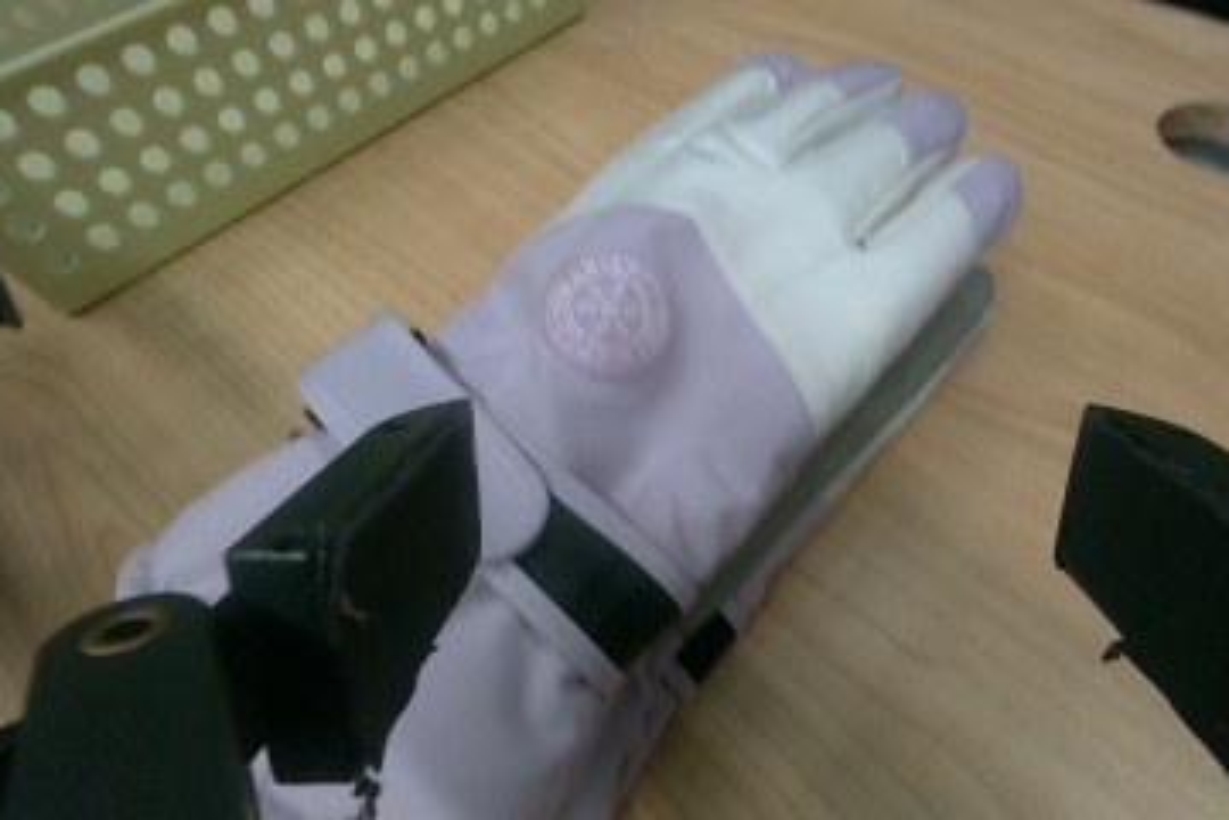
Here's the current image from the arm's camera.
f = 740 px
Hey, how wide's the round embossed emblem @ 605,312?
I'd put it at 2.8 centimeters.

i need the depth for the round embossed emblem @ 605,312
Estimated at 16.0 centimeters.

